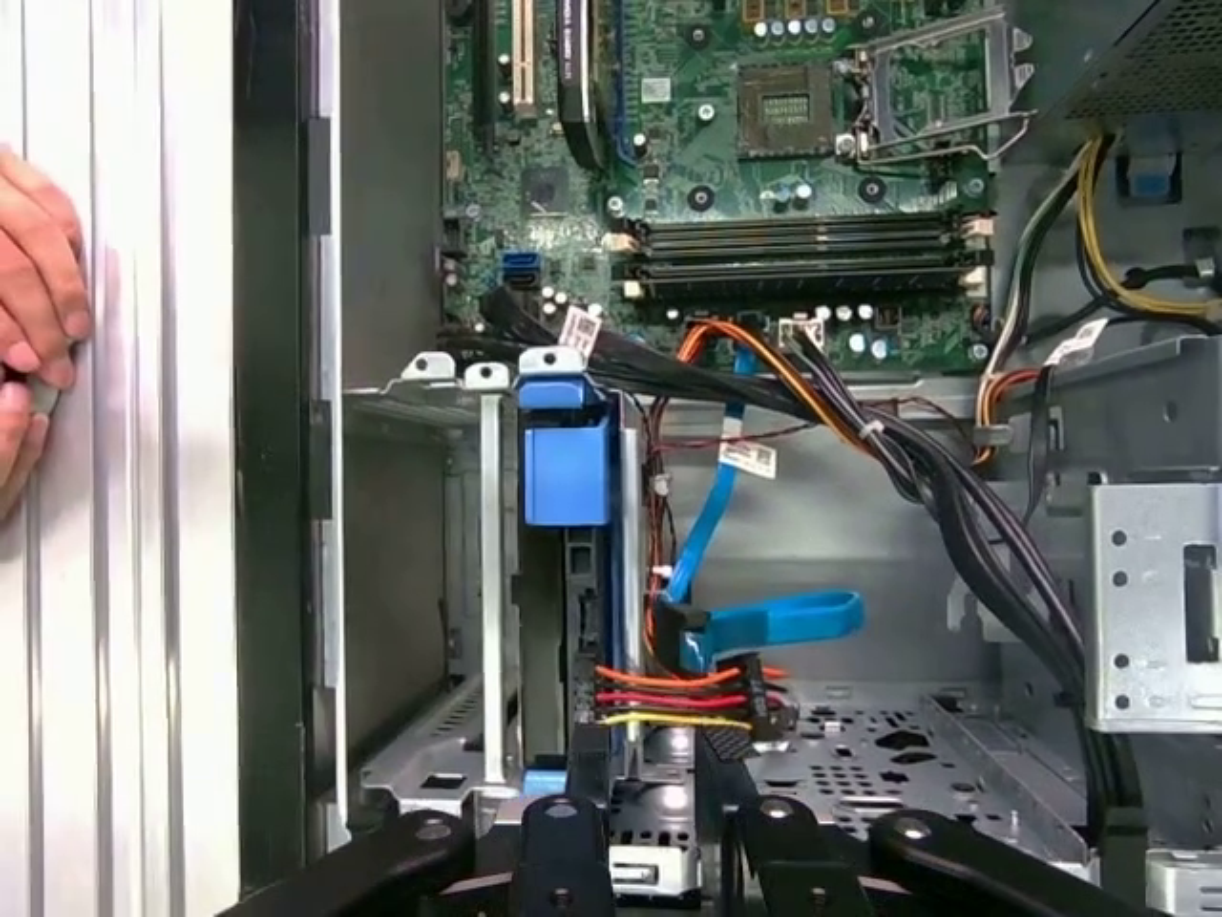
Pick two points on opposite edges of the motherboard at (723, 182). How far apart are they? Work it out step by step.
Actual size ≈ 24.7 cm
Edge pixels: (445, 176), (991, 188)
Size in the image = √((991 - 445)² + (188 - 176)²) = 546 px
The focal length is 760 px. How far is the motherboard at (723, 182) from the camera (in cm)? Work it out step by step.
Distance = focal length × actual size / size in the image = 760 × 24.7 / 546 = 34.4 cm
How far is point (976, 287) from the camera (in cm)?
32.9
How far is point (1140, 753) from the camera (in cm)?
21.2
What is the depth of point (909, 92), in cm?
33.4
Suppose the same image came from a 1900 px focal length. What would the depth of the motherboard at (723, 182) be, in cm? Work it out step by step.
Distance = focal length × actual size / size in the image = 1900 × 24.7 / 546 = 86.0 cm
